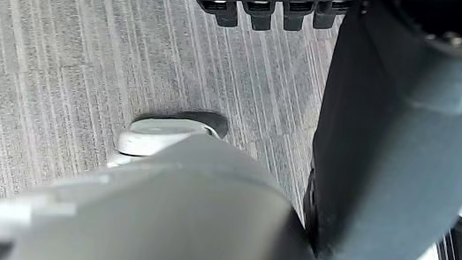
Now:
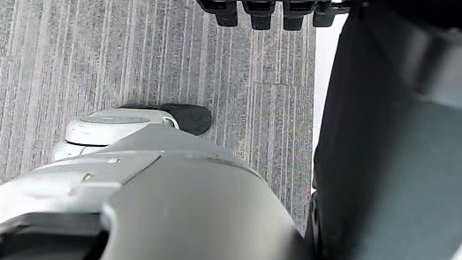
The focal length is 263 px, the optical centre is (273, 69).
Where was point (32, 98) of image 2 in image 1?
[122, 97]
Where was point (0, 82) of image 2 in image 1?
[88, 89]
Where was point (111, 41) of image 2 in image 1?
[177, 29]
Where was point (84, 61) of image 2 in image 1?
[158, 53]
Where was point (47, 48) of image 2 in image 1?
[121, 48]
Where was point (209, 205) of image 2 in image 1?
out of view
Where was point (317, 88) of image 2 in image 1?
hidden
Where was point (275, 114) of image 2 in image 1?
hidden
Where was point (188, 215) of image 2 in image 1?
out of view
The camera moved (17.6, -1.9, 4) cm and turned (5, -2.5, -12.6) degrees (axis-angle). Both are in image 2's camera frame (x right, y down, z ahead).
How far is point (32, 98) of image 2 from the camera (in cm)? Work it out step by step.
Match in image 1: (122, 97)
Lens distortion: small
Corrected for the turn = (122, 97) rotated by (-5, 2.5, 12.6) degrees = (131, 87)
Shift in x = 131 - 32 = 99 px
Pixels from centre = 131 - 273 = -142 px
Depth = (focal length * move right - pixels from centre * move ahead) / shift = (263 * 17.6 - (-142) * 4) / 99 = (4628.8 - (-568)) / 99 = 5196.8 / 99 = 52.5 cm
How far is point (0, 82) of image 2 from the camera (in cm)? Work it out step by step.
Match in image 1: (88, 89)
Lens distortion: small
Corrected for the turn = (88, 89) rotated by (-5, 2.5, 12.6) degrees = (102, 72)
Shift in x = 102 - 0 = 102 px
Pixels from centre = 102 - 273 = -171 px
Depth = (focal length * move right - pixels from centre * move ahead) / shift = (263 * 17.6 - (-171) * 4) / 102 = (4628.8 - (-684)) / 102 = 5312.8 / 102 = 52.1 cm
